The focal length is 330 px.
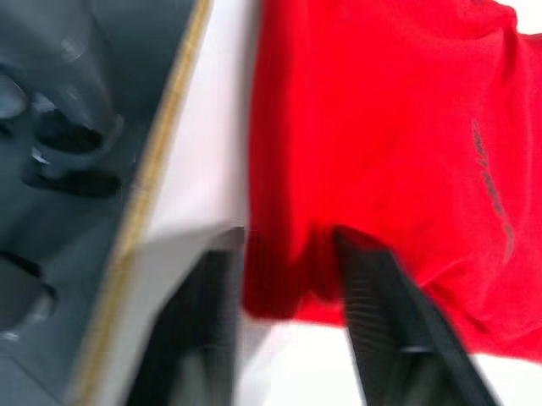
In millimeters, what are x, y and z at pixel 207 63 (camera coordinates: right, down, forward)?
(-24, -51, 124)

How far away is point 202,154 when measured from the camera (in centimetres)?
11.5

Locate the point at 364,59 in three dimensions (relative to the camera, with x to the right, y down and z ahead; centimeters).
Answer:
(4.1, -6.3, 14.8)

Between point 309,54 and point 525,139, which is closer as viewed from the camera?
point 309,54

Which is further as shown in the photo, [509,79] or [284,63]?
[509,79]

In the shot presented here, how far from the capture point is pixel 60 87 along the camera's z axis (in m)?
0.407

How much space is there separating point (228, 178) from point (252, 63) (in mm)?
48

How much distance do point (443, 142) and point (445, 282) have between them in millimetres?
57

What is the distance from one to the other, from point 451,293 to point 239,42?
0.122m

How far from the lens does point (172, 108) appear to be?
118 millimetres

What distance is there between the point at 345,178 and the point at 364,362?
6.5 centimetres

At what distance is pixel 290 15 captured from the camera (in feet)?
0.411

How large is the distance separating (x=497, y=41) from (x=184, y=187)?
182mm

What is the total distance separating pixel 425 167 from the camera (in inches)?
4.98

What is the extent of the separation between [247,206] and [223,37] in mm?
68

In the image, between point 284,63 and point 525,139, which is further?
point 525,139

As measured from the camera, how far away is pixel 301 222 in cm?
9.9

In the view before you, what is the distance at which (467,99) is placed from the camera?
15.7cm

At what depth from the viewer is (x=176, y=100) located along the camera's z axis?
119 mm

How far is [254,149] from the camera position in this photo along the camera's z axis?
11.5 centimetres

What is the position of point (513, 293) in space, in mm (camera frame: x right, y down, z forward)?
(97, 37, 133)
